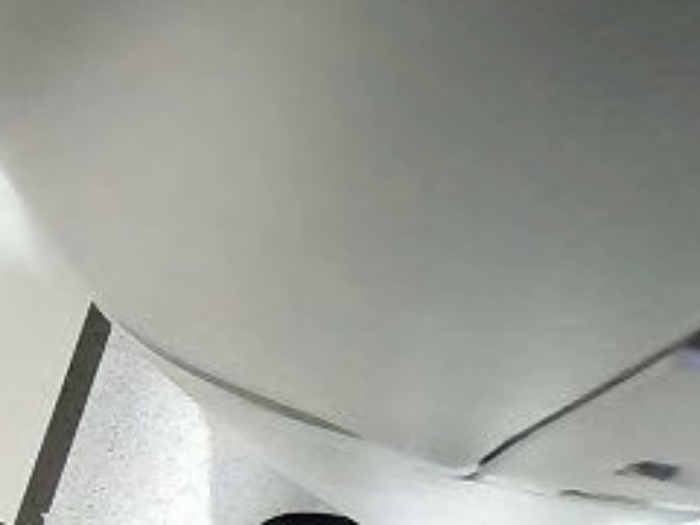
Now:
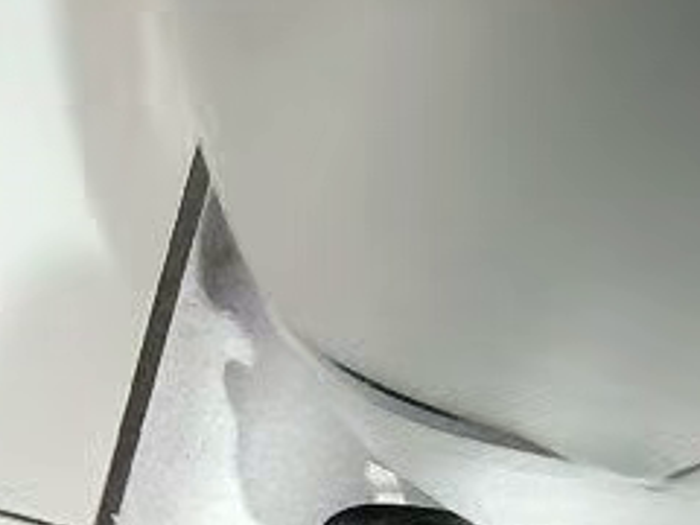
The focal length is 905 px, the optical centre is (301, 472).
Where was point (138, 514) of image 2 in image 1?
[68, 513]
